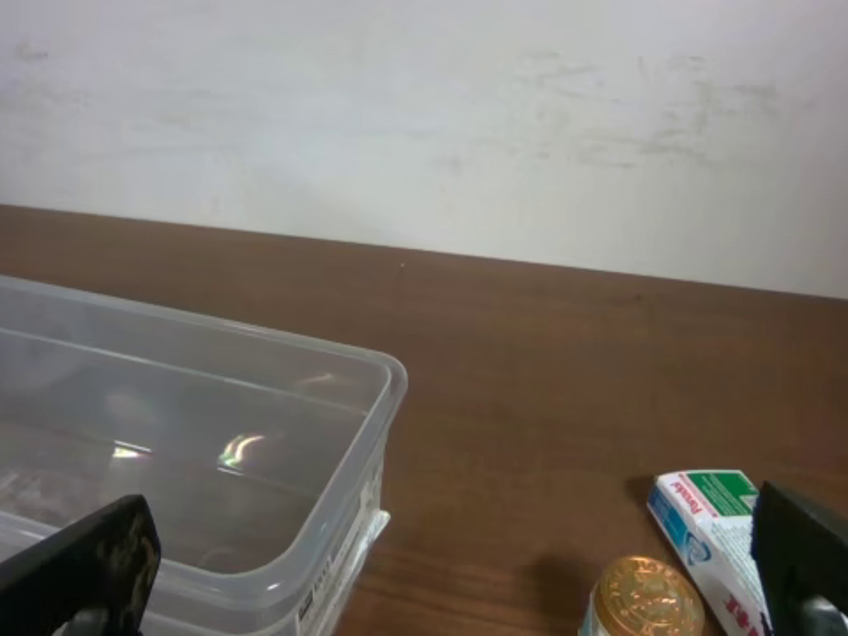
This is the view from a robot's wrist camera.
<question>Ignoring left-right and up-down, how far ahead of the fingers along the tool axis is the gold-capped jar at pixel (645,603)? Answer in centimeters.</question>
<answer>approx. 8.3 centimeters</answer>
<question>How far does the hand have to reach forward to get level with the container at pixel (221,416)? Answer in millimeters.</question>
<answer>approx. 184 millimeters</answer>
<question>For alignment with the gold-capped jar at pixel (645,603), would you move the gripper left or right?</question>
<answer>right</answer>
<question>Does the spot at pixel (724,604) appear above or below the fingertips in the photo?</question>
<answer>below</answer>
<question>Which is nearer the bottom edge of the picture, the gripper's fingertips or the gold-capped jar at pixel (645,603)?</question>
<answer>the gold-capped jar at pixel (645,603)</answer>
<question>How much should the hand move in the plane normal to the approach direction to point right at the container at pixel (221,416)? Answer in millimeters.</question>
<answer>113 millimeters left, 105 millimeters down</answer>
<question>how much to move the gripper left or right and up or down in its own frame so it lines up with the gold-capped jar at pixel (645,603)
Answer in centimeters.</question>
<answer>8.2 centimeters right, 12.1 centimeters down</answer>
